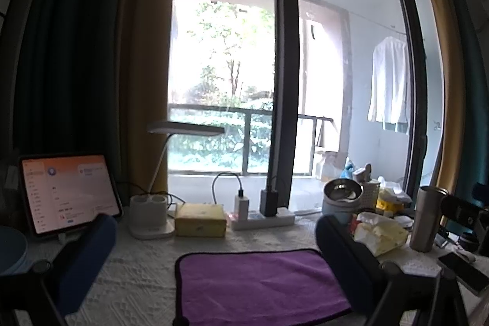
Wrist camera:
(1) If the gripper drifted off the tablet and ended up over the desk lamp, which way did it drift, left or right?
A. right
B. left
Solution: A.
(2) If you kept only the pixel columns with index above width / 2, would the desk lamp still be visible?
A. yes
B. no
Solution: B.
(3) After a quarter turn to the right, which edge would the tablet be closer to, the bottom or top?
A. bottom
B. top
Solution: B.
